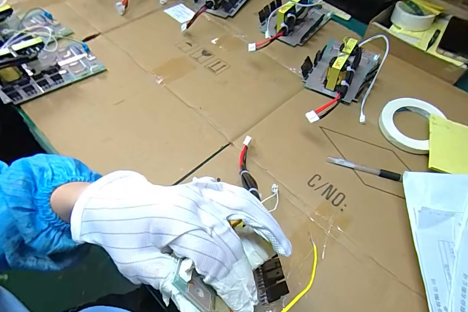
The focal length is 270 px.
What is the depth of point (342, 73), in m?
0.473
